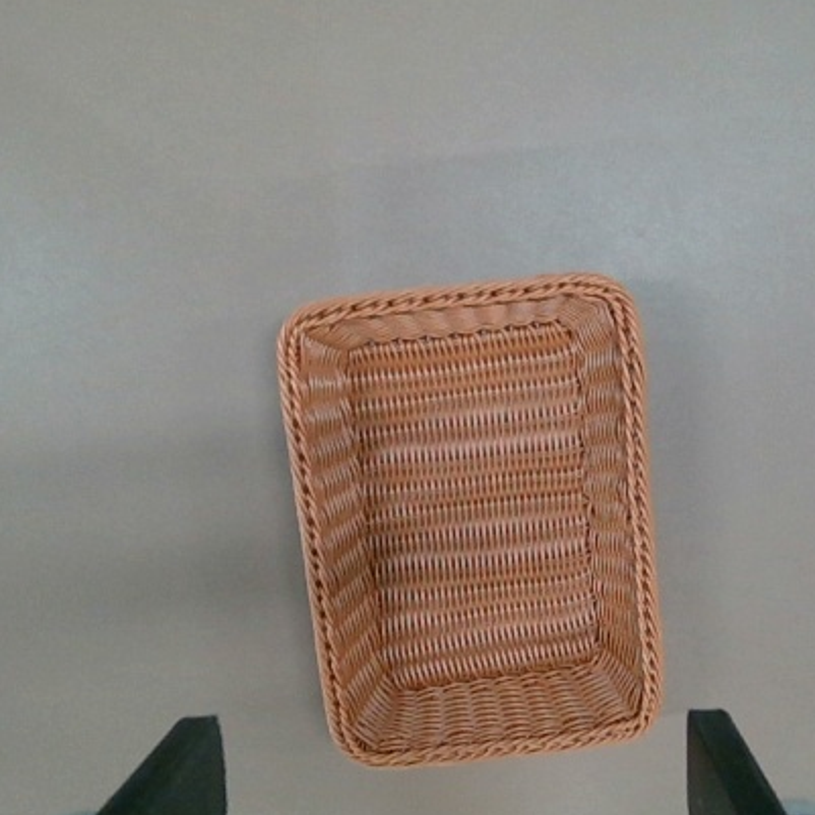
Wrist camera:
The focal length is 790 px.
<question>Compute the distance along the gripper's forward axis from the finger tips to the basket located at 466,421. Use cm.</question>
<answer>43.8 centimetres.</answer>
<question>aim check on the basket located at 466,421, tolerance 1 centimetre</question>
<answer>No.</answer>
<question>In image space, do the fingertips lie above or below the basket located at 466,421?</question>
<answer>Below.</answer>
